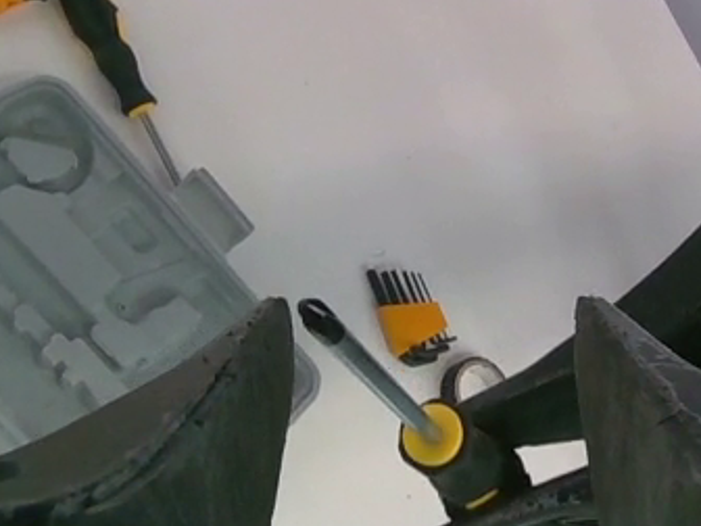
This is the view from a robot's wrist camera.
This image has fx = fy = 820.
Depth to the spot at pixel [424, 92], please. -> Maybe 54.4 cm.
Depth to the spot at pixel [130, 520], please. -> Maybe 7.6 cm.
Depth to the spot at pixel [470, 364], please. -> Maybe 47.0 cm.
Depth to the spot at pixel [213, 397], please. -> Maybe 10.2 cm.
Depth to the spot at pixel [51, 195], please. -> Maybe 38.2 cm.
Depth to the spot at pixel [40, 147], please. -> Maybe 39.1 cm.
